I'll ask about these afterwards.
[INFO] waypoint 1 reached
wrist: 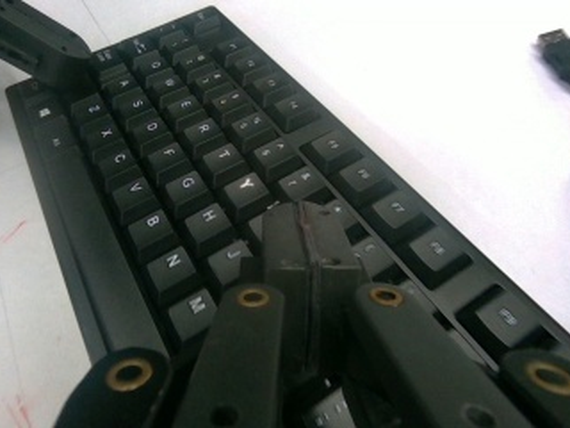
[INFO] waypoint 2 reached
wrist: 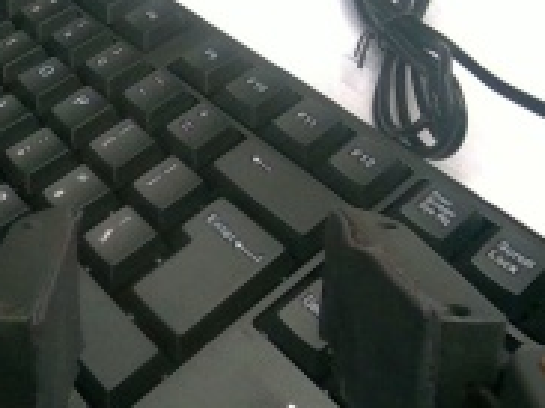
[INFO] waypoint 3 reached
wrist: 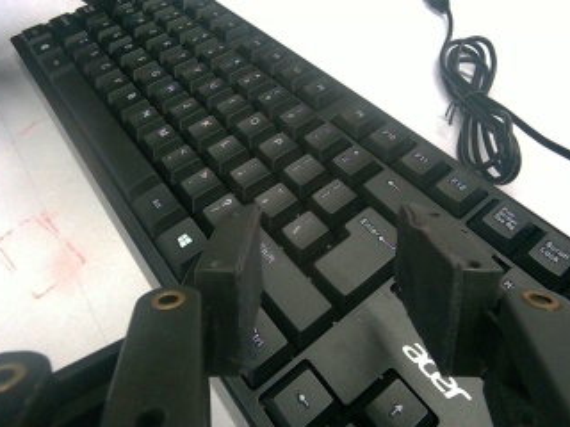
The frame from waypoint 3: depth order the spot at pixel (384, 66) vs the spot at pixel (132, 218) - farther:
The spot at pixel (384, 66).
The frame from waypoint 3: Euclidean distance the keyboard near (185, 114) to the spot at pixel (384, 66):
12.8cm.
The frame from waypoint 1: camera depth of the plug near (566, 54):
21.7cm.
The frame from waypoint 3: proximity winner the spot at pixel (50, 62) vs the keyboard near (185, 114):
The keyboard near (185, 114).
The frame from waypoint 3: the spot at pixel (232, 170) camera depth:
17.5cm.
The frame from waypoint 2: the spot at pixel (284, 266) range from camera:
15.4cm.
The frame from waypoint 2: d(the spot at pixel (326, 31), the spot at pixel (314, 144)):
8.2cm.
